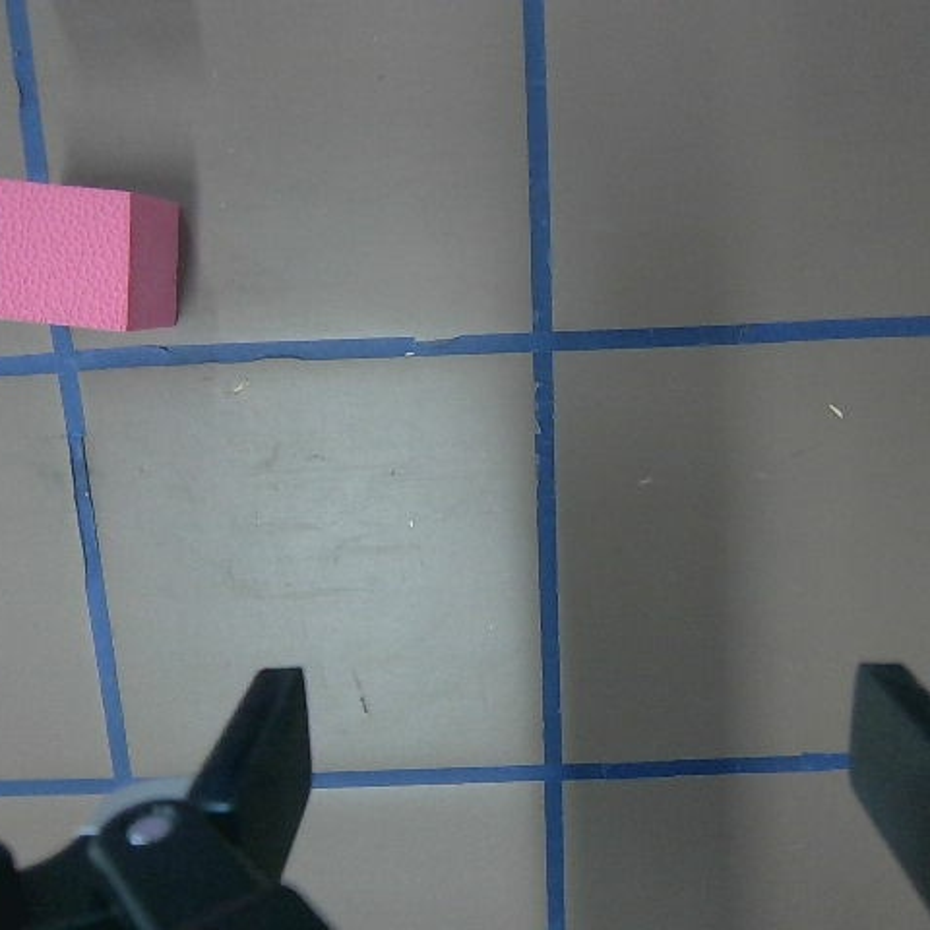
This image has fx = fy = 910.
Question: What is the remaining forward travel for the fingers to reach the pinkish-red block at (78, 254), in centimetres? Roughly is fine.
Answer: The pinkish-red block at (78, 254) is 24 centimeters ahead.

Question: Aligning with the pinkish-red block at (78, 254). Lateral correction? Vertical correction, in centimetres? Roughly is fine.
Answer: Move 20 centimeters to the left and 8 centimeters up.

